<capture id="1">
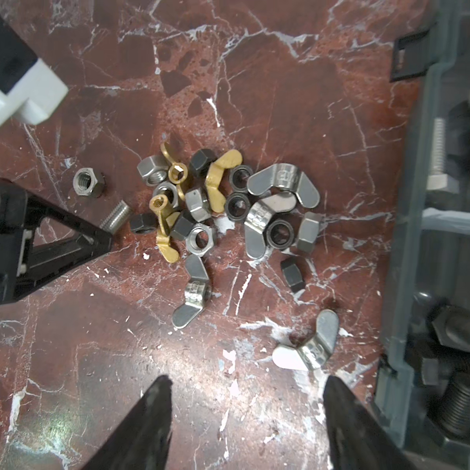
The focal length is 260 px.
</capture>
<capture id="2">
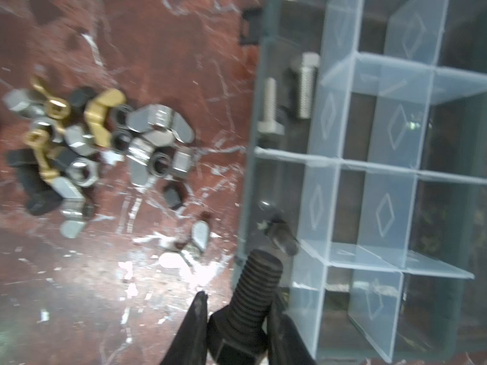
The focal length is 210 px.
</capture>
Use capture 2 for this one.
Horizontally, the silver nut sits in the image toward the left.
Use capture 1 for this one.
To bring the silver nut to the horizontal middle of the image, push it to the right.
